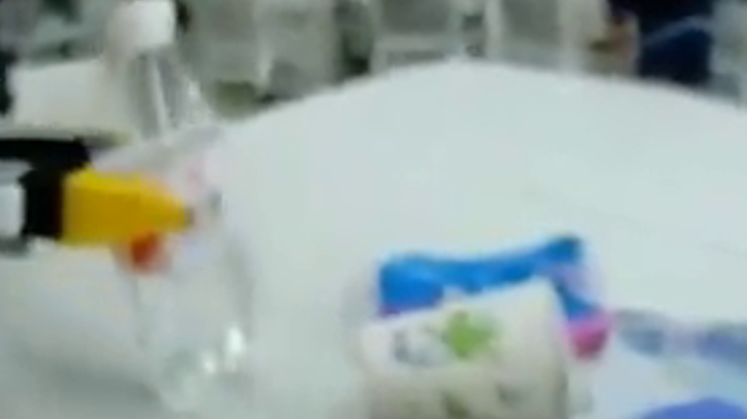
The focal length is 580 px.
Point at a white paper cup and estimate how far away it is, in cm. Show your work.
Pixel: (466, 368)
Edges: (363, 384), (570, 363)
Size in the image = √((570 - 363)² + (384 - 363)²) = 208 px
Physical size ≈ 8.3 cm
Distance from the camera = focal length × physical size / size in the image = 580 × 8.3 / 208 = 23.1 cm
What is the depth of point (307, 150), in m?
0.640
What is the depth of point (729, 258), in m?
0.360
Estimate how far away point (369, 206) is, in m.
0.485
